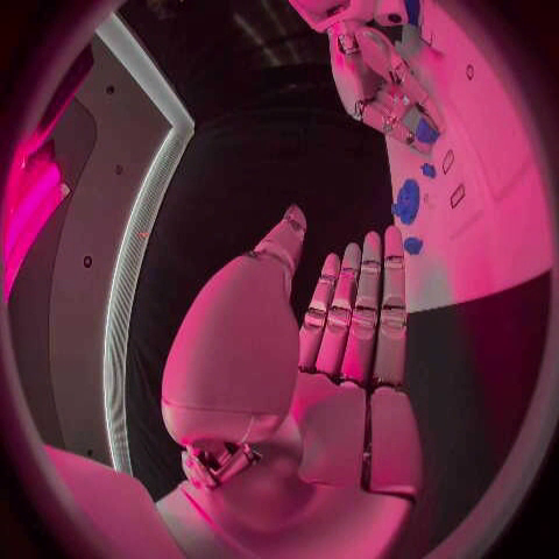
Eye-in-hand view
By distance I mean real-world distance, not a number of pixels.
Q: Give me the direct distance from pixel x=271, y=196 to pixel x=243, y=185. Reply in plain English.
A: Around 218 mm, point to point.
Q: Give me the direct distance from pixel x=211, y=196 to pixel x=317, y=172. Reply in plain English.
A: Around 703 mm, point to point.
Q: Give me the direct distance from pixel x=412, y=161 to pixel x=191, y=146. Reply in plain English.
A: Around 1856 mm, point to point.
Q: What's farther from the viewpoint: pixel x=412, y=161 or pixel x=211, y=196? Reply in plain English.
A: Pixel x=211, y=196 lies farther out.
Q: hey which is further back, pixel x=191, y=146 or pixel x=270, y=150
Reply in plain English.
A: I'd go with pixel x=191, y=146.
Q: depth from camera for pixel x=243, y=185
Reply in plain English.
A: 906 mm, roughly.
